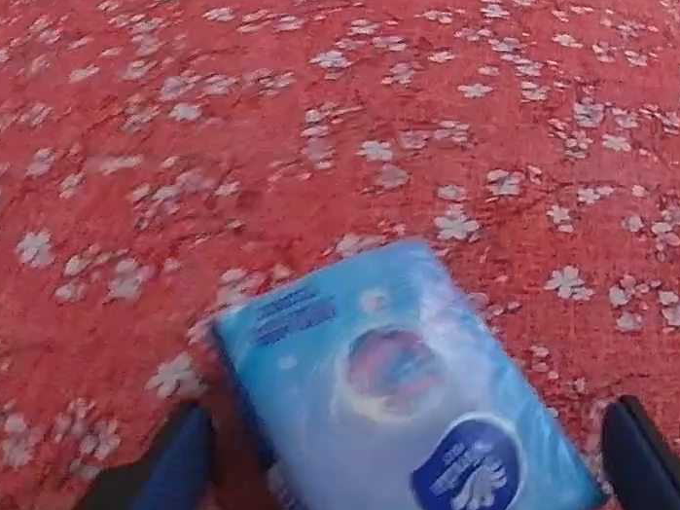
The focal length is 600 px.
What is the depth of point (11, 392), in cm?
11.5
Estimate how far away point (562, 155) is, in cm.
18.6
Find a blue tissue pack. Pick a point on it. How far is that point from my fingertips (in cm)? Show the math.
Where the fingertips would meet: at (410, 417), depth ≈ 13.1 cm
Blue tissue pack: at (405, 443), depth ≈ 10.0 cm
Forward = object depth - fingertip depth = 10.0 - 13.1 = -3.1 cm
Right of the fingertips ≈ -0.1 cm
Down from the fingertips ≈ -0.3 cm
Straight-line distance = √(forward² + right² + down²) = √((-3.1)² + (-0.1)² + (-0.3)²) = 3.1 cm
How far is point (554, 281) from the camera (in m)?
0.15
